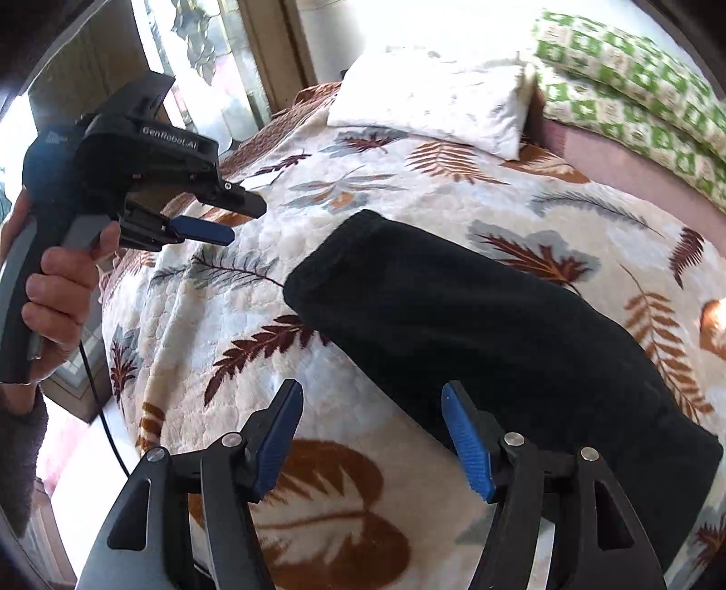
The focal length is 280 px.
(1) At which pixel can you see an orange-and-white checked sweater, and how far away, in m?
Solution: I don't see any orange-and-white checked sweater in this image.
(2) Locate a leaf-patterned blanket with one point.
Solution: 363,191
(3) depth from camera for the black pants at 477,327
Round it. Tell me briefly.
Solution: Estimated at 0.17 metres.
